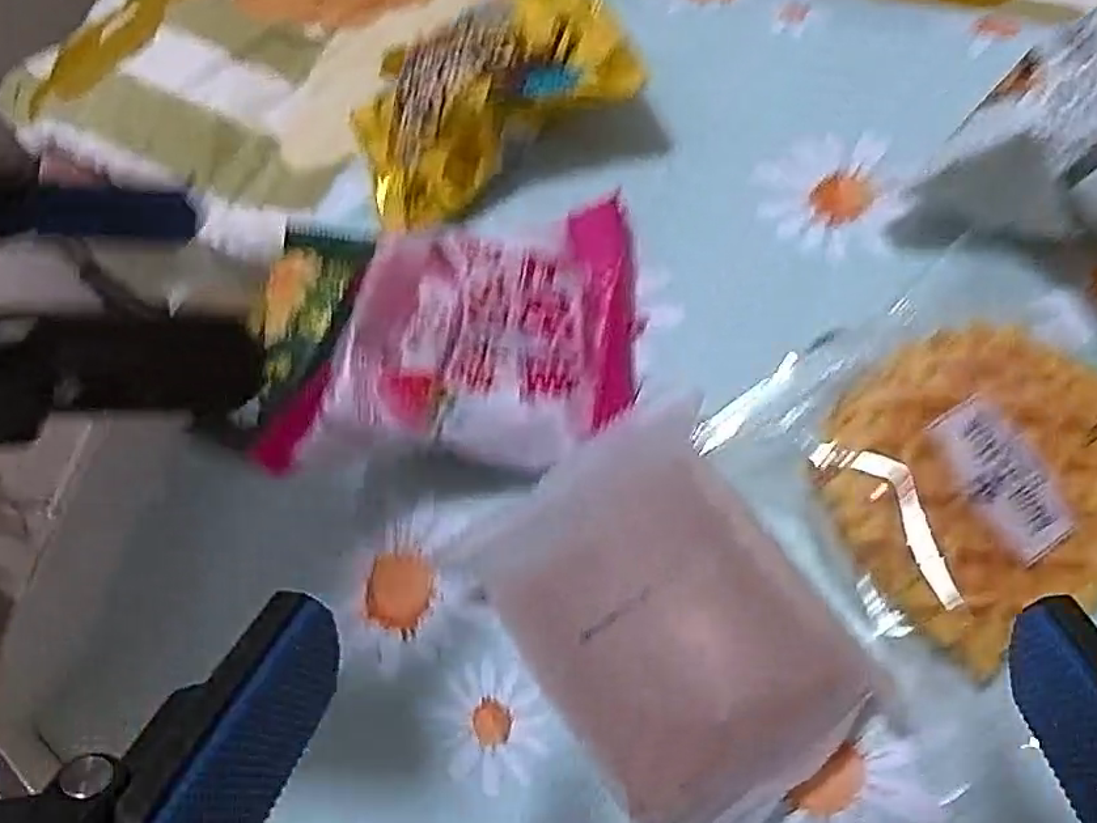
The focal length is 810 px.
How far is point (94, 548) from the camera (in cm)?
24.5
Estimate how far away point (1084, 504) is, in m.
0.174
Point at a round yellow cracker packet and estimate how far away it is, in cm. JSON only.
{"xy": [989, 491], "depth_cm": 17.8}
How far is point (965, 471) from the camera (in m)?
0.181
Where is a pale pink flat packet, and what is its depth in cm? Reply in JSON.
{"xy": [680, 636], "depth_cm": 17.0}
